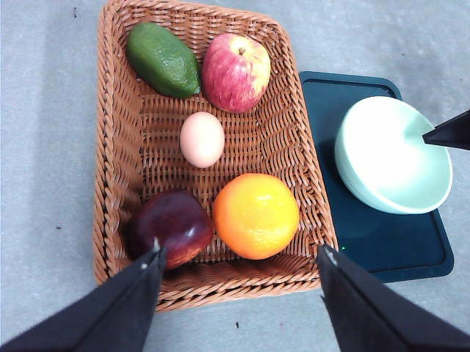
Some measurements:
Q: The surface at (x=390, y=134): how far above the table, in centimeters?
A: 2.3 centimeters.
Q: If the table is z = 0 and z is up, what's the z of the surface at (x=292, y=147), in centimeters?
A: 4.8 centimeters.
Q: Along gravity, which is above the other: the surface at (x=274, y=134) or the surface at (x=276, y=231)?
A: The surface at (x=276, y=231).
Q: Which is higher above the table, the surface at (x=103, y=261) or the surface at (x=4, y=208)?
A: The surface at (x=103, y=261).
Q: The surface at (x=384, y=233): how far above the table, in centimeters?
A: 0.0 centimeters.
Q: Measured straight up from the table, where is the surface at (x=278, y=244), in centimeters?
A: 6.4 centimeters.
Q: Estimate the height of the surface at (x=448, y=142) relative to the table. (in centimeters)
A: 8.6 centimeters.
